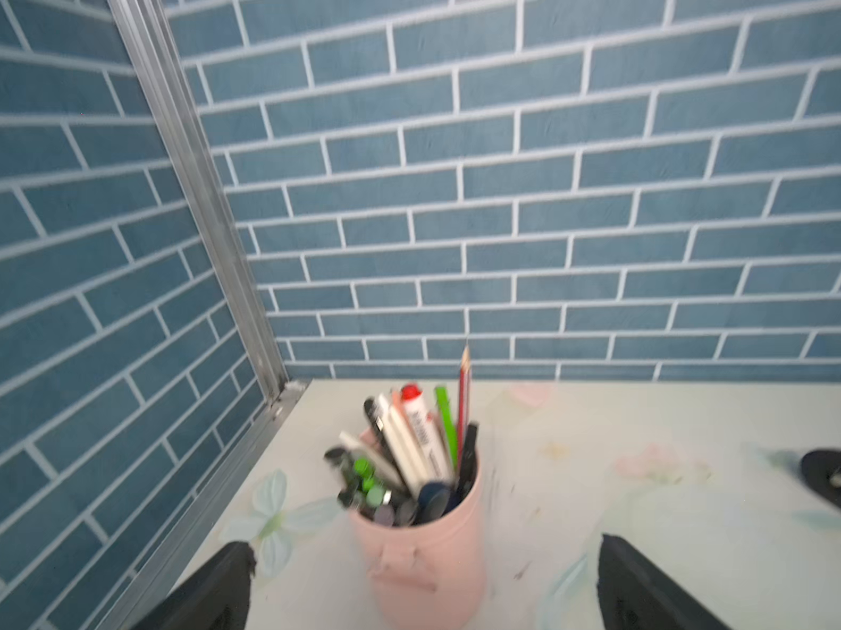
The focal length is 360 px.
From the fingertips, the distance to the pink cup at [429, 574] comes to 6 in.
